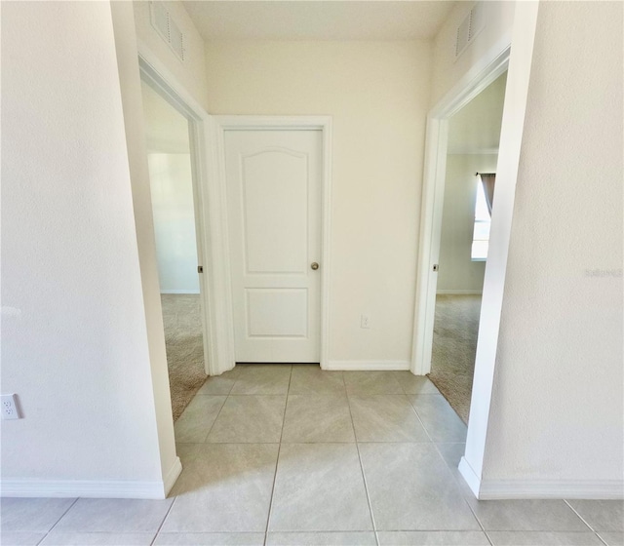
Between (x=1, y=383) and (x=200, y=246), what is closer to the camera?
(x=1, y=383)

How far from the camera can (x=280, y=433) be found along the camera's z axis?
1607mm

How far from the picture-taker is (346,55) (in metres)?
1.91

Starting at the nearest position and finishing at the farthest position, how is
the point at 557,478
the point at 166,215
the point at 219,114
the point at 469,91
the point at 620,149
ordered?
the point at 620,149, the point at 557,478, the point at 469,91, the point at 219,114, the point at 166,215

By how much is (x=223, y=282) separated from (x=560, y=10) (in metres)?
2.22

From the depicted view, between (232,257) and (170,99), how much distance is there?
111cm

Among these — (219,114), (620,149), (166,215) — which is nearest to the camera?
(620,149)

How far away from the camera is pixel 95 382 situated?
114 centimetres

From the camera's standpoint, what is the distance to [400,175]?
2041 millimetres

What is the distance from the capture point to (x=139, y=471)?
1.22 metres

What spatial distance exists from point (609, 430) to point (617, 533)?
0.38 m

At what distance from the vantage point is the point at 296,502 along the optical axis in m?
1.20

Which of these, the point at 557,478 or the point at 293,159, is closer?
the point at 557,478

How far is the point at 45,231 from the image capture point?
102 cm

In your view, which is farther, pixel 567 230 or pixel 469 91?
pixel 469 91

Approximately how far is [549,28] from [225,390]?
2.50 m

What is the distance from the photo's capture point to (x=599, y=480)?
3.99 ft

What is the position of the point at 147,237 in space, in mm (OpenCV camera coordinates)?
(-659, -143, 1093)

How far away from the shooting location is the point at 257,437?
158cm

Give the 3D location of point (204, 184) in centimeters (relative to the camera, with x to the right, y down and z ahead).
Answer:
(-79, -65, 200)

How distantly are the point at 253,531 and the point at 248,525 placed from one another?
0.04 m

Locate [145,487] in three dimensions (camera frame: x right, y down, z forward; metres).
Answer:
(-0.75, 0.96, 1.22)

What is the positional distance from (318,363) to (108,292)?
5.70 ft
